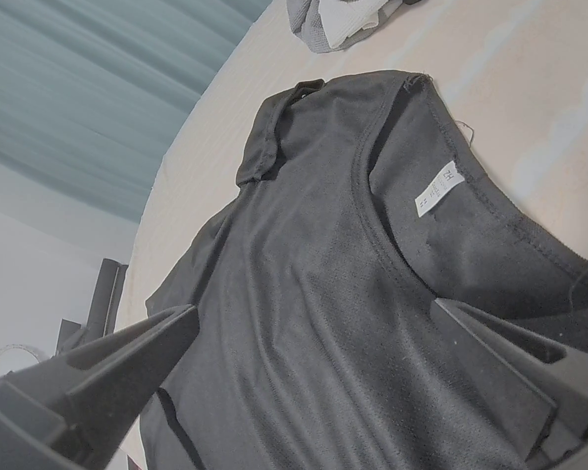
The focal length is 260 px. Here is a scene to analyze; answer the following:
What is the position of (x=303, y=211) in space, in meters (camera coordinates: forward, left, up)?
(0.205, -0.008, 0.018)

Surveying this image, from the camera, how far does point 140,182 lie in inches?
80.39

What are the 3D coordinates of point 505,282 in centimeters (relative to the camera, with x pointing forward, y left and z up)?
(9.1, -8.9, -2.5)

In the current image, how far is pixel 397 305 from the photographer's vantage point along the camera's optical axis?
13.1 cm

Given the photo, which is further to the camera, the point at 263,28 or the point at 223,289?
the point at 263,28

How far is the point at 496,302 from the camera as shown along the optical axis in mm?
92

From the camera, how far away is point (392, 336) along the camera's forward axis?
12.9 cm

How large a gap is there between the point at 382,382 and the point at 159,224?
0.772 meters

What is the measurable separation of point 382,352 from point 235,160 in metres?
0.342

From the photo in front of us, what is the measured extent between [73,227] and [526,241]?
2.871 metres

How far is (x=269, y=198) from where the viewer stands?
0.826 ft

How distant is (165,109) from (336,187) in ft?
5.841

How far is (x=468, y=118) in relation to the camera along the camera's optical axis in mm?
122

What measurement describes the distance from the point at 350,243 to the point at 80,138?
2306 mm

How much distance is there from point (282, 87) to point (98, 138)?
200.6cm

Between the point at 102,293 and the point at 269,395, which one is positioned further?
the point at 102,293

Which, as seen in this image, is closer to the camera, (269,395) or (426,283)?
(426,283)

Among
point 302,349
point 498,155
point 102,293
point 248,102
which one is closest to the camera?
point 498,155

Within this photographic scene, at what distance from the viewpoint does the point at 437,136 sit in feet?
0.431

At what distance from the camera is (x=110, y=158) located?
1.762 m

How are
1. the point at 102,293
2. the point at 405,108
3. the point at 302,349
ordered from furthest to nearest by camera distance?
the point at 102,293
the point at 302,349
the point at 405,108

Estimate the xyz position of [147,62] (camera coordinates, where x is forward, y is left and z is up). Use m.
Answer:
(1.199, 0.921, 0.993)

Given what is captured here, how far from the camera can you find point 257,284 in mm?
228
